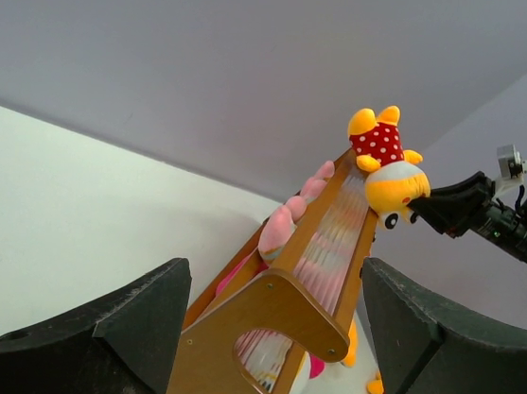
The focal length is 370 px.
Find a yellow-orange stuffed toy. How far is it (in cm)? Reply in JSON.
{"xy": [395, 180], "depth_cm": 59.0}
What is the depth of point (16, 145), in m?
0.553
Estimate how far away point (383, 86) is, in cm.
78.0
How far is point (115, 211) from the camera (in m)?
0.614
